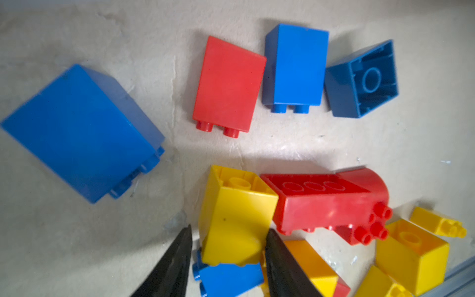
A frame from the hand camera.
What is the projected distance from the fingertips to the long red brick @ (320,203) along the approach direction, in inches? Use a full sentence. Along the gripper's pointing direction, the long red brick @ (320,203) lies ahead of the fingertips by 0.3 inches.
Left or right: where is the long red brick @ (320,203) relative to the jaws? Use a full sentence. Compared with the jaws, the long red brick @ (320,203) is off to the right.
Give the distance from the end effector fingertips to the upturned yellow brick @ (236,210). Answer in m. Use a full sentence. Measured at the fingertips, my distance to the upturned yellow brick @ (236,210) is 0.022 metres.
